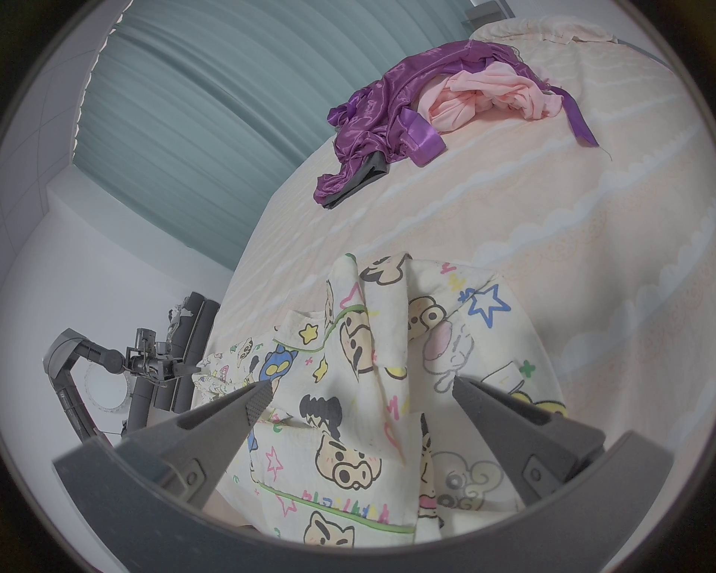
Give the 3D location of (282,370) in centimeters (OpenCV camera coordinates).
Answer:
(-7.0, 7.8, 16.5)

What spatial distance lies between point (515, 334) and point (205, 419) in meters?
0.141

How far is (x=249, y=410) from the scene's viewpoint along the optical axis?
6.8 cm

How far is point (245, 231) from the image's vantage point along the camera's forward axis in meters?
1.769

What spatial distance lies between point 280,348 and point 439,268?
0.536 ft

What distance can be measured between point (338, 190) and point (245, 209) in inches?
66.60

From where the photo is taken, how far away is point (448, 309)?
0.362 feet

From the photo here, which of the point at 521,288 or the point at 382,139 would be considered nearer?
the point at 521,288

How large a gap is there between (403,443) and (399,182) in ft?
0.868

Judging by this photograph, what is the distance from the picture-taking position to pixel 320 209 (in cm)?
36.8

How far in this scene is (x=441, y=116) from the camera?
0.636 feet

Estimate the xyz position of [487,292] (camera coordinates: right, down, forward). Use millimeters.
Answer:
(78, 3, 103)

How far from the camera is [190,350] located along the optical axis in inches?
54.06

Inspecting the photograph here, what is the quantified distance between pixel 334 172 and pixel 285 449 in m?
0.532

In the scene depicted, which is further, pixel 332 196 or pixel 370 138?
pixel 332 196

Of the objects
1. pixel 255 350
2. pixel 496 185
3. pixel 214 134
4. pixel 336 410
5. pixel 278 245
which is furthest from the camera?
pixel 214 134

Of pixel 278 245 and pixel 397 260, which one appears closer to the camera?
pixel 397 260

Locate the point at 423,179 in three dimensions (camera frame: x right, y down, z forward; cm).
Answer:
(7.7, -12.5, 20.1)

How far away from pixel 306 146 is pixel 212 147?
75.9 cm

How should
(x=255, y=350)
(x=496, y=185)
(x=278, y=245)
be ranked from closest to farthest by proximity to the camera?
(x=496, y=185) → (x=255, y=350) → (x=278, y=245)

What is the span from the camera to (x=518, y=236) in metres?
0.103

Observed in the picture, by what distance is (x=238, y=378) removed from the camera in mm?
254

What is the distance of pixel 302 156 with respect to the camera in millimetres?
1251
